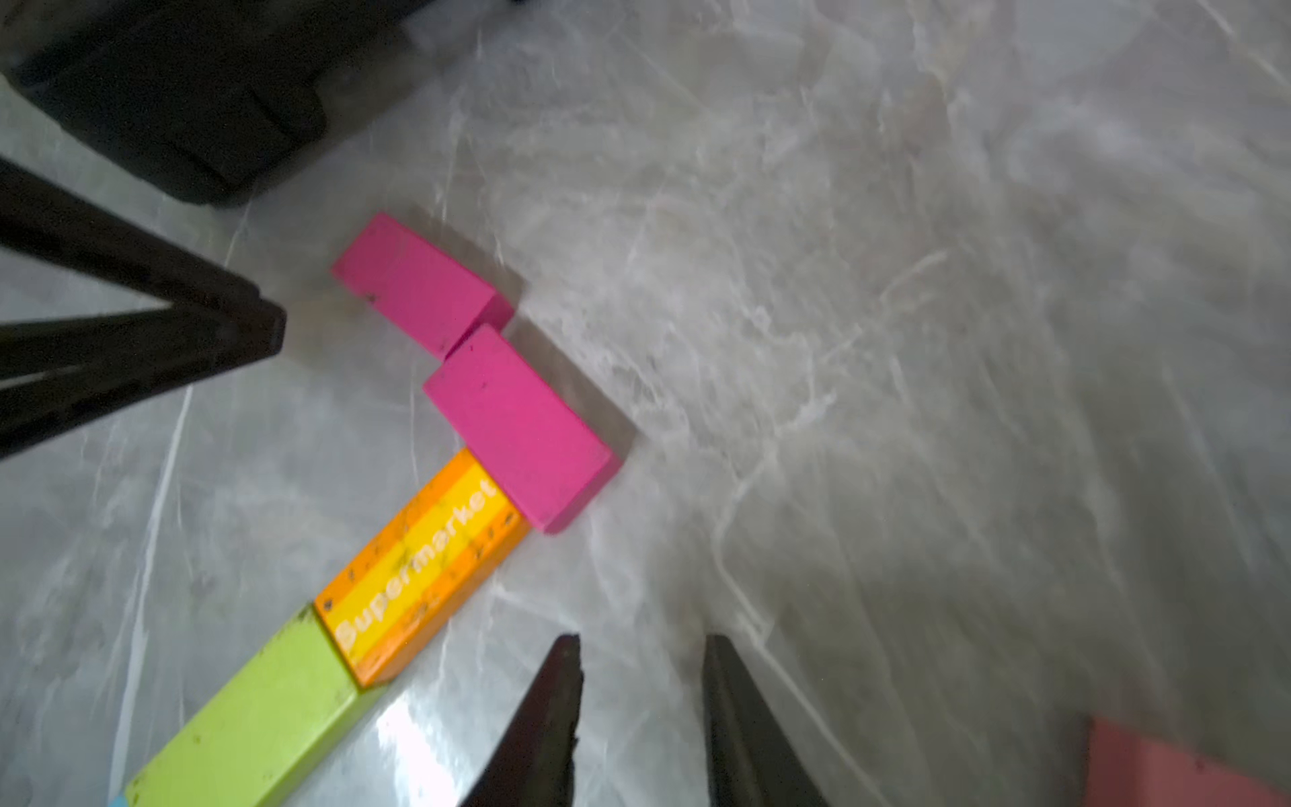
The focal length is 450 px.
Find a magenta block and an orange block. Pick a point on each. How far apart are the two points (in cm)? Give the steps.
Magenta block: at (414, 284), depth ≈ 15.4 cm
Orange block: at (387, 603), depth ≈ 12.4 cm
Difference in the image plane ≈ 8.9 cm
Depth difference = 15.4 - 12.4 = 3.0 cm
Distance = √(difference in the image plane² + depth difference²) = √(8.9² + 3.0²) = 9.4 cm
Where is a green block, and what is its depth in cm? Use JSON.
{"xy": [271, 724], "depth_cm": 11.9}
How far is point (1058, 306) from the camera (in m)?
0.139
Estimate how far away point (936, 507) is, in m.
0.127
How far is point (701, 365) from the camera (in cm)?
14.8
